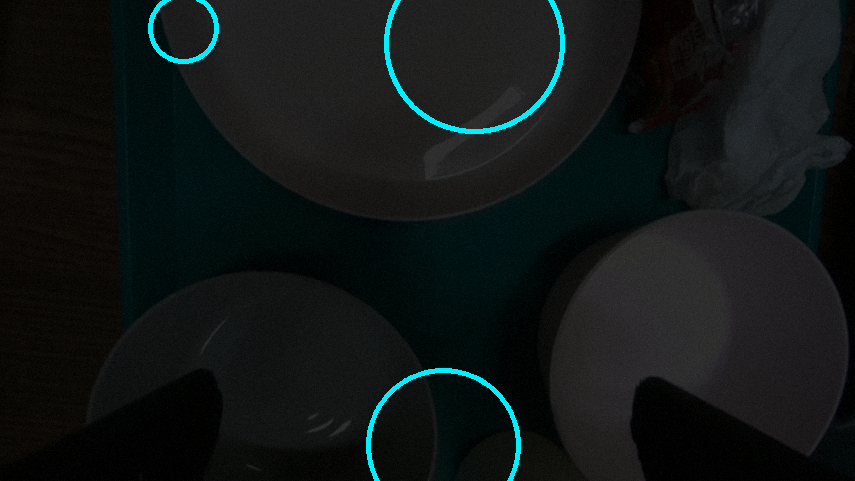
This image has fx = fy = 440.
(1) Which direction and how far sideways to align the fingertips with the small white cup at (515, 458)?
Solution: 1.4 in to the right
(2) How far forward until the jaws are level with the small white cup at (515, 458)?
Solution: About 2.0 in
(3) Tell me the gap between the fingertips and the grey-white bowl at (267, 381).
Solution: About 4.9 in
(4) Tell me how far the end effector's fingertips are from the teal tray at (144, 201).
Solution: About 5.8 in
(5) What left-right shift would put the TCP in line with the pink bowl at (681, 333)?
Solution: 4.8 in to the right
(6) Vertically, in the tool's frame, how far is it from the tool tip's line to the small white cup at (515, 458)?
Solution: 3.5 in down
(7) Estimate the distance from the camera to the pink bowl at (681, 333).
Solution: About 8.1 in
